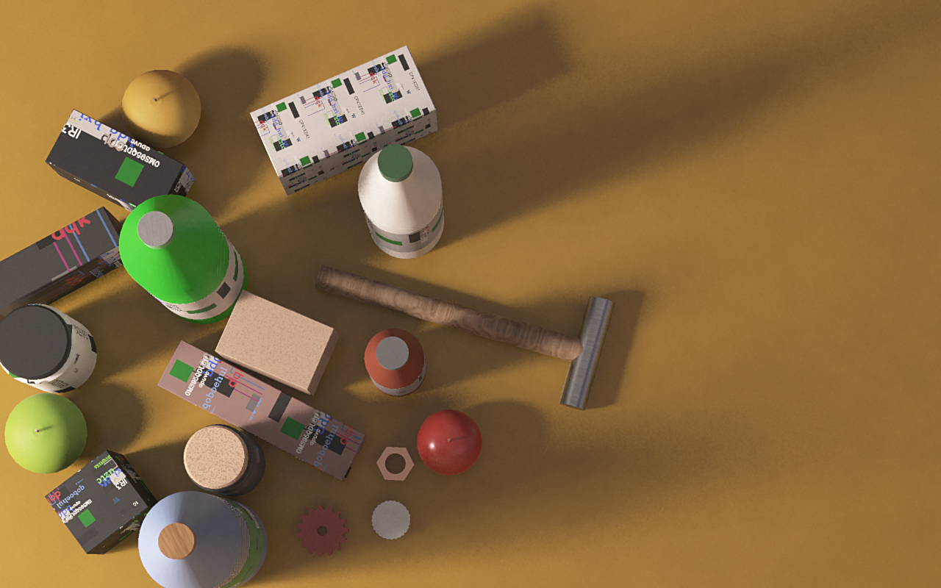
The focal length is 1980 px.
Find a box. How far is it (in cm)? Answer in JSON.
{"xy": [345, 120], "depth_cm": 190.4}
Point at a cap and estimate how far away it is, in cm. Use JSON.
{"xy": [391, 520], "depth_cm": 193.2}
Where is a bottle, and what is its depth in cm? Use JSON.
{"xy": [183, 259], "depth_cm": 171.3}
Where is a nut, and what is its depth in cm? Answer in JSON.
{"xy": [385, 457], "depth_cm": 193.9}
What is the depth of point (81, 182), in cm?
194.2
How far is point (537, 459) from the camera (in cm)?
195.6
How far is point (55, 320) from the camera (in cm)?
184.4
